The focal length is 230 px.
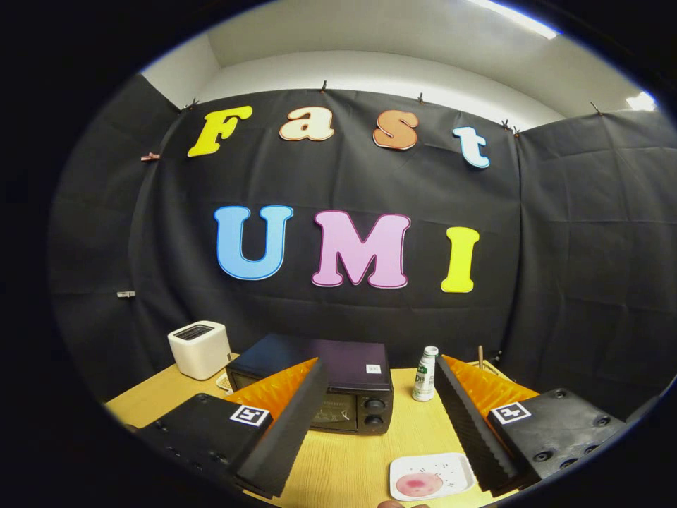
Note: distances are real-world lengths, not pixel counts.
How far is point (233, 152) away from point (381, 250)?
2.838 ft

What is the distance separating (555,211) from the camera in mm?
715

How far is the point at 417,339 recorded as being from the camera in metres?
0.870

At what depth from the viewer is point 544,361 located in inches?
24.22

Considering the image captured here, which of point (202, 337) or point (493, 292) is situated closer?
point (202, 337)

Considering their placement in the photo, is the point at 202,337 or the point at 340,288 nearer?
the point at 202,337

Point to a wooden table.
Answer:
(357,458)

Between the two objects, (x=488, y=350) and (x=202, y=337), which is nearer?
(x=202, y=337)

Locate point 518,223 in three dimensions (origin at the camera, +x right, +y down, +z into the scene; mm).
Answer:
(927, -202, 933)

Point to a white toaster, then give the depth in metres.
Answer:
(199, 348), 0.543 metres

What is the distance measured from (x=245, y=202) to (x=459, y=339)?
116.2 centimetres

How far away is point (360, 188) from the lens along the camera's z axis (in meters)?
0.917

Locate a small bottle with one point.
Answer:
(425, 373)

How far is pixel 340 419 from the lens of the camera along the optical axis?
0.349 m

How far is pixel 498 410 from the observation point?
51mm

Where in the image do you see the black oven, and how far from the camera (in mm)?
(334, 390), 347 mm

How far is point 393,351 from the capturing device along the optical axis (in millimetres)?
862

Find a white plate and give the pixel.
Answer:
(452, 469)

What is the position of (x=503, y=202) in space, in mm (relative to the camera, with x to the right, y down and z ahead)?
(830, -320, 940)

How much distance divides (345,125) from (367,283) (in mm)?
834

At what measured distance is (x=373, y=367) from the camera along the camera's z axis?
1.397 ft

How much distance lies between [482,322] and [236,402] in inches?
44.03
